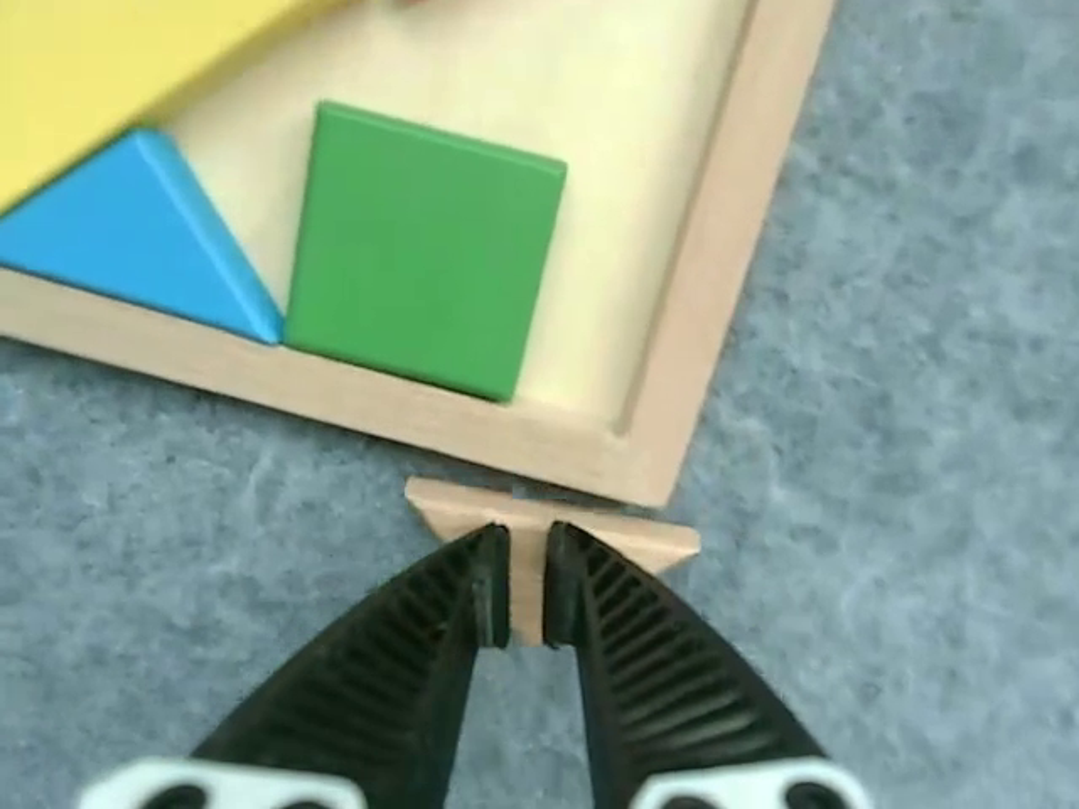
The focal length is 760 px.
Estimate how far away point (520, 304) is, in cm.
10.9
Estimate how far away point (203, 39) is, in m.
0.100
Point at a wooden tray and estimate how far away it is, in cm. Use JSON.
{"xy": [729, 278], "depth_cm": 10.7}
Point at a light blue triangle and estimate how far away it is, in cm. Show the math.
Pixel: (140, 228)
Endpoints: (133, 301), (177, 149)
Size in pixels = sqrt((177 - 133)**2 + (301 - 149)**2) = 158 px
True size ~ 2.3 cm
Distance from the camera = focal length * true size / size in pixels = 760 * 2.3 / 158 = 11.1 cm
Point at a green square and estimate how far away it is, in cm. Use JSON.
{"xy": [425, 251], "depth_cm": 10.7}
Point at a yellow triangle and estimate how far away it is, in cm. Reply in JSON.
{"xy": [118, 58], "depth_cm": 10.1}
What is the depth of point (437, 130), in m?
0.104
